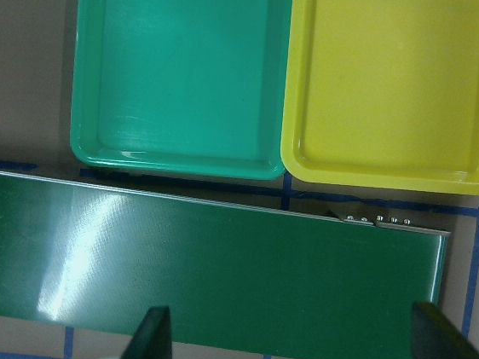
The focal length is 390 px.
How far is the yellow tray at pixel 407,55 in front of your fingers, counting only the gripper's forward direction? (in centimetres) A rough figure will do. Estimated 32 centimetres.
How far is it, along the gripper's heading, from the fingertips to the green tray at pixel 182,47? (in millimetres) Around 323 millimetres to go.
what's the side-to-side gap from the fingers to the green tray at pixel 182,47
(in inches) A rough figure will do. About 4 inches left.
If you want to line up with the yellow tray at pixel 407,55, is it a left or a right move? My answer: right.
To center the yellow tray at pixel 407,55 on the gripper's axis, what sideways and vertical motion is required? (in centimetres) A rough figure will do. Shift 16 centimetres right and 17 centimetres up.
